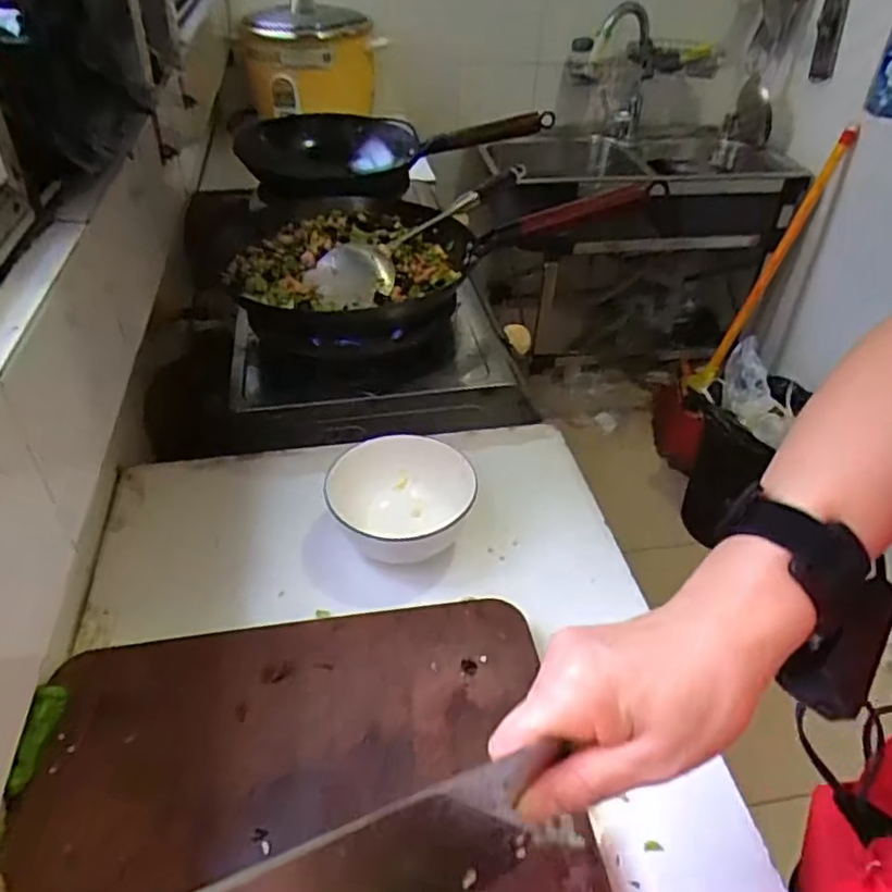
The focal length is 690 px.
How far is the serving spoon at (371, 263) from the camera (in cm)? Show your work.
Opposite edges: (304, 274), (522, 177)
Real size across the view ≈ 29.6 cm
Apparent size = √((522 - 304)² + (274 - 177)²) = 239 px
Distance = focal length · real size / apparent size = 690 · 29.6 / 239 = 85.5 cm
